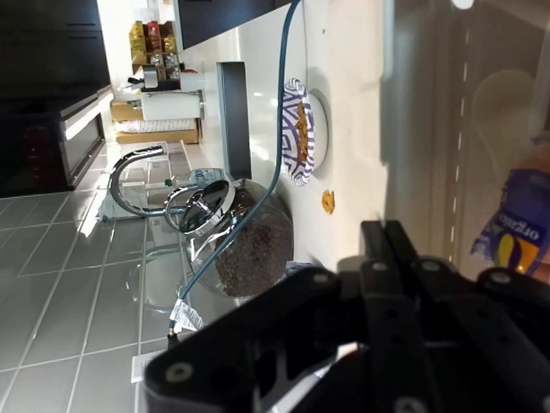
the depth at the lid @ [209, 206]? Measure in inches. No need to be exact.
31
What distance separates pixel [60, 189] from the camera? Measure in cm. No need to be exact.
196
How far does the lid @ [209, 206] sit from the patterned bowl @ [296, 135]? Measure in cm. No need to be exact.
23
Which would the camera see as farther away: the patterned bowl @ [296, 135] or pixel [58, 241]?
pixel [58, 241]
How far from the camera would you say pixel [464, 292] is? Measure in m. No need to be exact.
0.11
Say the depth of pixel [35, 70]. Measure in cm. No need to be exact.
413
